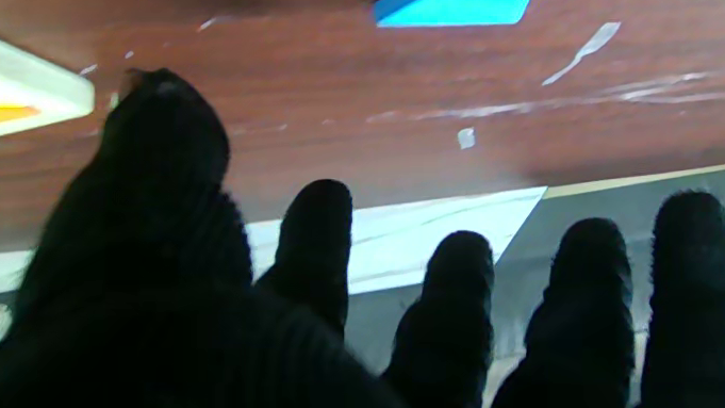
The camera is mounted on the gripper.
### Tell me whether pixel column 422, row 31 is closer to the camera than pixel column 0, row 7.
No.

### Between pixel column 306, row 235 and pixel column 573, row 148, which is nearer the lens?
Pixel column 306, row 235 is closer to the camera.

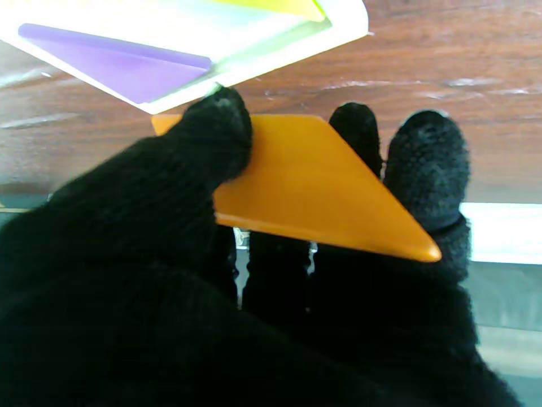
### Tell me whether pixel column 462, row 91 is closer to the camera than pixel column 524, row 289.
Yes.

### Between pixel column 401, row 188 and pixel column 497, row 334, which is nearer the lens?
Pixel column 401, row 188 is closer to the camera.

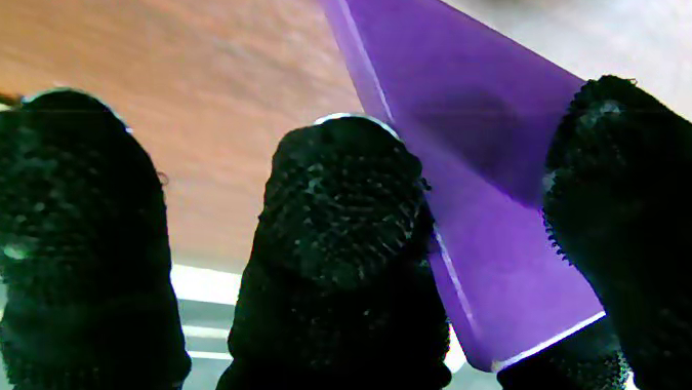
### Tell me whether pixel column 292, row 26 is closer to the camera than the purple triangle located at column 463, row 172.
No.

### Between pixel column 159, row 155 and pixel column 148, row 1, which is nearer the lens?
Pixel column 148, row 1 is closer to the camera.

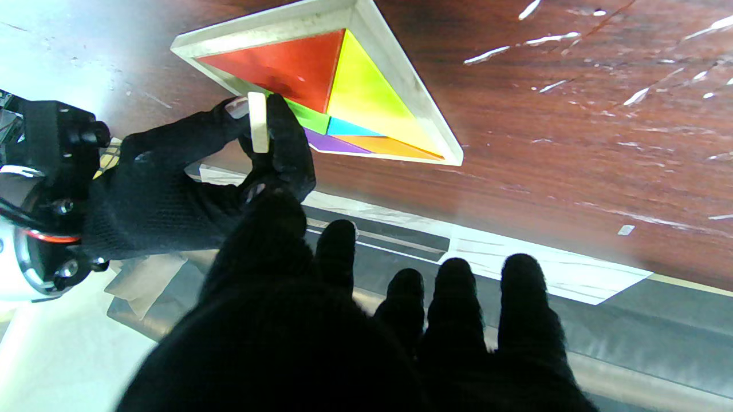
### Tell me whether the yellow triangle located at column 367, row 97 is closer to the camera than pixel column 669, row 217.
Yes.

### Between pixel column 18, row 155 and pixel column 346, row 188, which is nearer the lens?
Pixel column 18, row 155 is closer to the camera.

